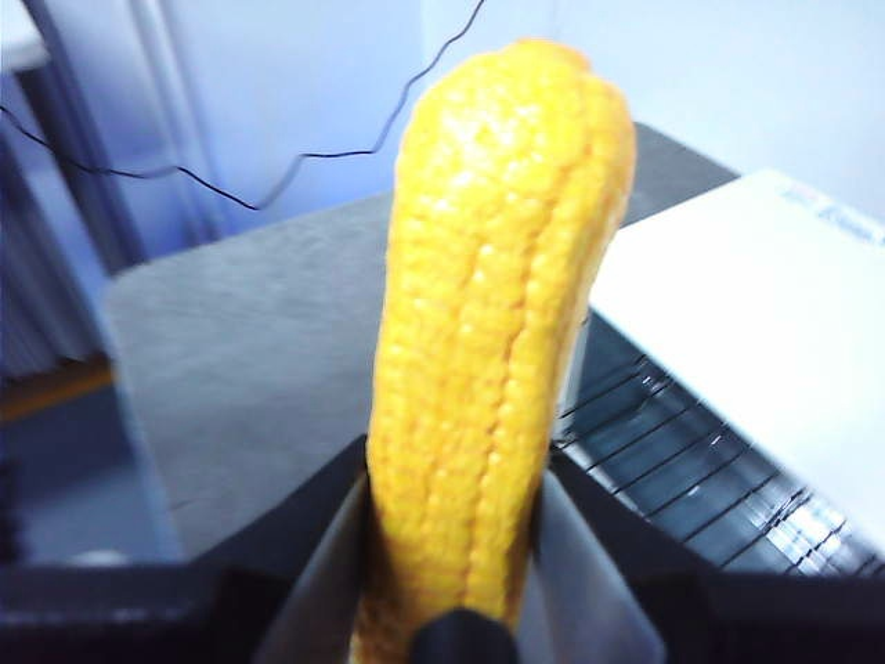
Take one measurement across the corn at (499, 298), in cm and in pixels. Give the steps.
True size: about 9.1 cm
Edge pixels: (465, 606), (529, 41)
Size in pixels = sqrt((529 - 465)^2 + (606 - 41)^2) = 569 px
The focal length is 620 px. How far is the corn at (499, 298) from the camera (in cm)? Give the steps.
Depth = focal length * true size / size in pixels = 620 * 9.1 / 569 = 9.9 cm
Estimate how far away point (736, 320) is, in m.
0.35
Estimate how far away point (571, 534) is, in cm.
9.6
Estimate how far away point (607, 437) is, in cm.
50.0
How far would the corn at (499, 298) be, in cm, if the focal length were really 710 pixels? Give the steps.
Depth = focal length * true size / size in pixels = 710 * 9.1 / 569 = 11.4 cm
